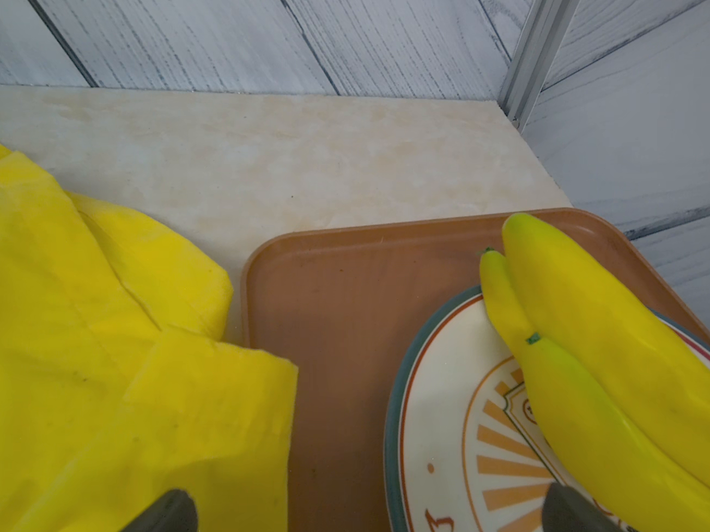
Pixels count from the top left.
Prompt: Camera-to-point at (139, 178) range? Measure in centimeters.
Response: roughly 25.8 cm

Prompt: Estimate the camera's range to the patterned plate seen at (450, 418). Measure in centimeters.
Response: roughly 16.0 cm

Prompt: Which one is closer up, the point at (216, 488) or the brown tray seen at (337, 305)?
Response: the point at (216, 488)

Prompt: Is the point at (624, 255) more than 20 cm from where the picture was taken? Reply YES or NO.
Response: YES

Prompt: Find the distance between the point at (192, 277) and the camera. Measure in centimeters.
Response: roughly 19.1 cm

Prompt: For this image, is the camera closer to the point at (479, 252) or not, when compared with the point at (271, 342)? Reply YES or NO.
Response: NO

